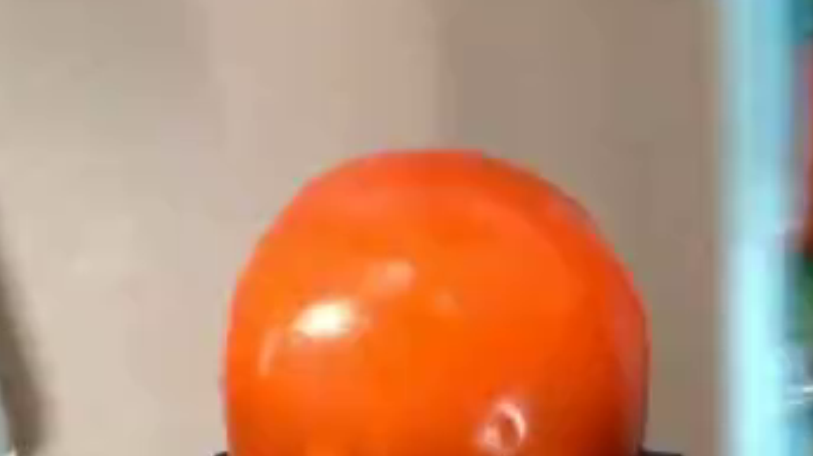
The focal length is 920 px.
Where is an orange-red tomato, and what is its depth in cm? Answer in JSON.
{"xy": [436, 381], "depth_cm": 12.8}
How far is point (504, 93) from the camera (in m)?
0.398
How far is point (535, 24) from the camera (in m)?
0.391
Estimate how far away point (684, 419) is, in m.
0.422
